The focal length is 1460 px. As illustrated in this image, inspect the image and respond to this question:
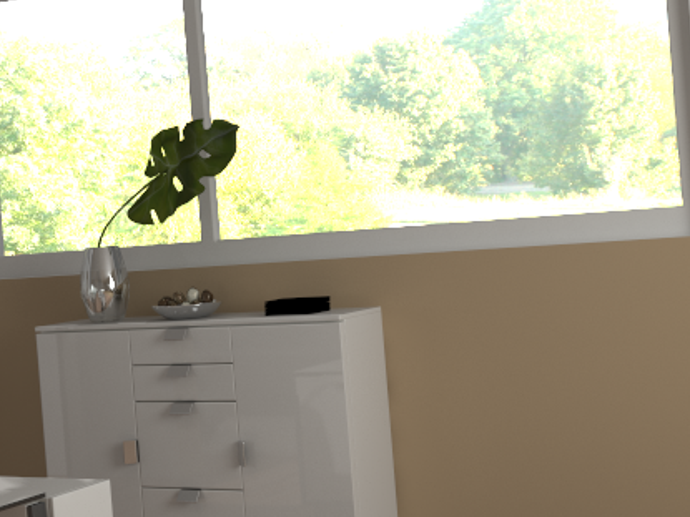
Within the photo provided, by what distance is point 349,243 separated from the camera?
6211 millimetres

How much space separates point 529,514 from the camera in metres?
5.83

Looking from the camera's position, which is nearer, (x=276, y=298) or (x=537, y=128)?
(x=537, y=128)

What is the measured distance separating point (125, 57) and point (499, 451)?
2.48m

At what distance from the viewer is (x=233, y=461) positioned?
5.99 meters

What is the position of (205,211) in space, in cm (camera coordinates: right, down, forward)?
(-63, -21, 653)

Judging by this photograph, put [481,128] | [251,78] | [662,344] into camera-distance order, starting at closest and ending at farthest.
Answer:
1. [662,344]
2. [481,128]
3. [251,78]

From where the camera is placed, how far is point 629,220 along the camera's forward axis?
5.67 m

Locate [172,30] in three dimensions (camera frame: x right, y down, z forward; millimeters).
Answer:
(-784, -1034, 6572)

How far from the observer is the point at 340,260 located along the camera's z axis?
6.13 metres

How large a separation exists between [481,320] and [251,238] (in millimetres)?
1152

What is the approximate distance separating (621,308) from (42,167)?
2900 millimetres

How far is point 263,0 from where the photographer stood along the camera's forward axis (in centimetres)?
635

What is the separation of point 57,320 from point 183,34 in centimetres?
147

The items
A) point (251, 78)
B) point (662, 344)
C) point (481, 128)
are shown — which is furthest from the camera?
point (251, 78)

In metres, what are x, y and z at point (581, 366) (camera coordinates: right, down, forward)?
(0.90, 0.41, 5.70)

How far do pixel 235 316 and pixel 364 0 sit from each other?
1.43m

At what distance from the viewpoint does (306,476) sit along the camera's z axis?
5837 mm

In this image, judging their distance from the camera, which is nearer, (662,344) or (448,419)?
(662,344)

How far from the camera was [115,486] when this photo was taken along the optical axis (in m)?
6.27

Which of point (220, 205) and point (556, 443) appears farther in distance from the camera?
point (220, 205)

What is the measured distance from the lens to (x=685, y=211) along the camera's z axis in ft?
18.3

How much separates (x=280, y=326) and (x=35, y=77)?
200 centimetres
